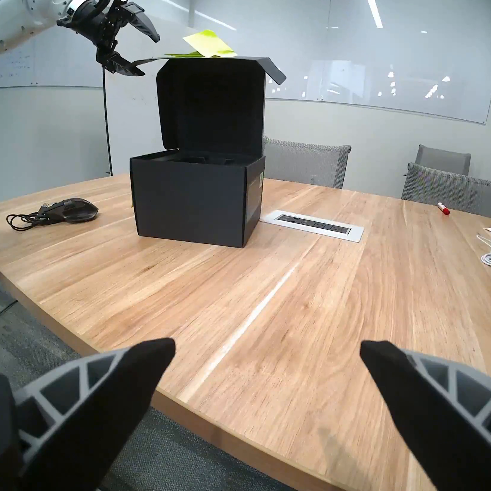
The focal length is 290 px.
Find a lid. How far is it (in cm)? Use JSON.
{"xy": [211, 98], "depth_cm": 61.3}
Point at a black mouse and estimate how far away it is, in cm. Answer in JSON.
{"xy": [72, 209], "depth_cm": 62.2}
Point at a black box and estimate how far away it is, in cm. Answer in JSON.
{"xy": [197, 190], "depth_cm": 52.2}
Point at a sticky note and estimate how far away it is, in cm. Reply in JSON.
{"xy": [205, 42], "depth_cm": 47.1}
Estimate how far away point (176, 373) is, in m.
0.276
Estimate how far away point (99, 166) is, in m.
2.382
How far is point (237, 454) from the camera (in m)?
0.231
